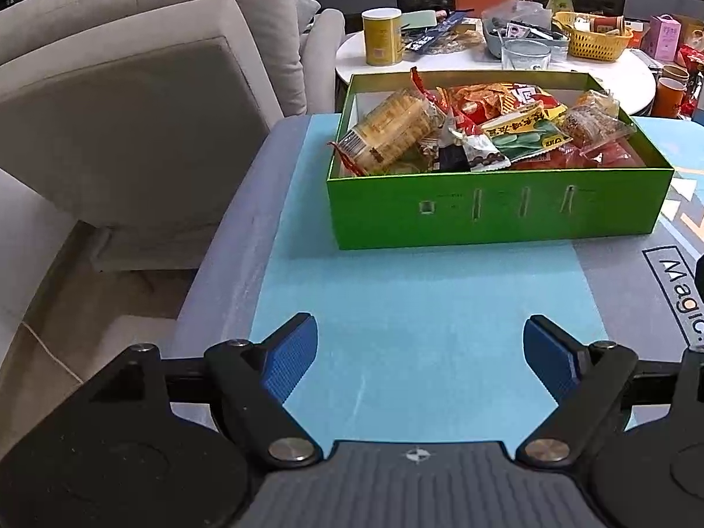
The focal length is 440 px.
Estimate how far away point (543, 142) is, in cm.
33.1
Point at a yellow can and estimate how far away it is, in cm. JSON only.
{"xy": [383, 37], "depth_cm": 86.7}
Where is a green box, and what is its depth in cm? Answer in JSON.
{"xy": [500, 209], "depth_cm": 32.8}
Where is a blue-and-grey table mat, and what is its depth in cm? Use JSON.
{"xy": [418, 325], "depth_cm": 29.4}
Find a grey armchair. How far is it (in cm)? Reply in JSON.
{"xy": [126, 92], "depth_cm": 42.5}
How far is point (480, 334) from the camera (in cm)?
28.6
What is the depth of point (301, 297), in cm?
31.4
